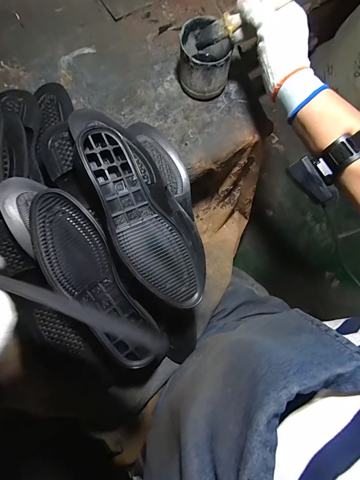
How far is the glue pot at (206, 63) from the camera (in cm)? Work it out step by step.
Endpoints: (208, 16), (203, 100)
Real size ≈ 15.2 cm
Size in the image = √((208 − 203)² + (100 − 16)²) = 84 px
Focal length ≈ 260 px
Distance = focal length × real size ÷ size in the image = 260 × 15.2 ÷ 84 = 47.0 cm
